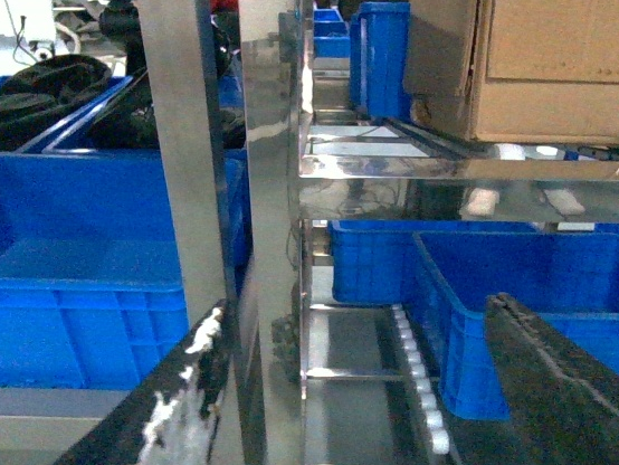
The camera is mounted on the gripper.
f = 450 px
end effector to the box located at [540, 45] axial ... 31.0 centimetres
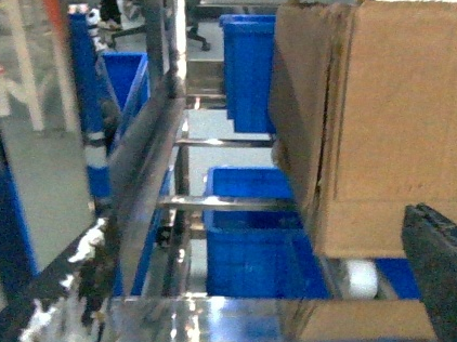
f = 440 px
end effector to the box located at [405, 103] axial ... 19.4 centimetres
